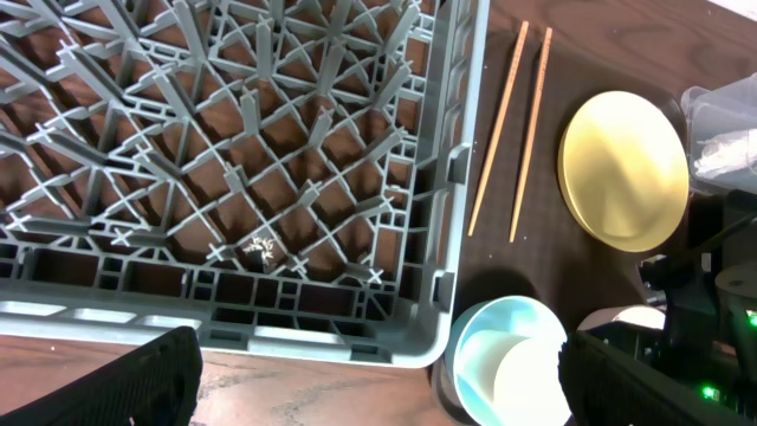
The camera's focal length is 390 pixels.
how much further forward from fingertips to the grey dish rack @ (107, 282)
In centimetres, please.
Approx. 17 cm.
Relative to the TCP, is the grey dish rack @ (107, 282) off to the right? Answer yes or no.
No.
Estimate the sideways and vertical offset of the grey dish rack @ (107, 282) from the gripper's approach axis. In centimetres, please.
Left by 21 cm, down by 10 cm.
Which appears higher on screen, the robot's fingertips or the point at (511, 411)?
The robot's fingertips.
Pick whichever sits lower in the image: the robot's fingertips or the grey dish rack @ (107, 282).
The robot's fingertips.
